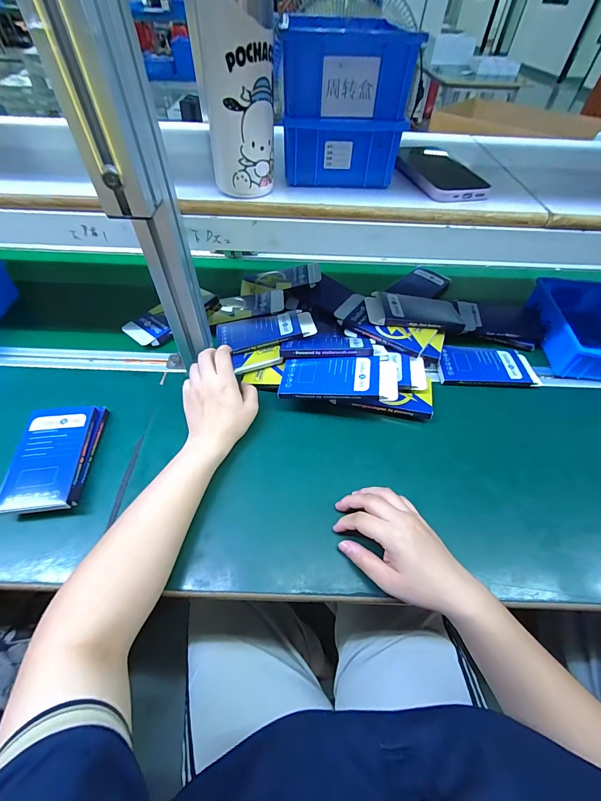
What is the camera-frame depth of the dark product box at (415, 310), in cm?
55.4
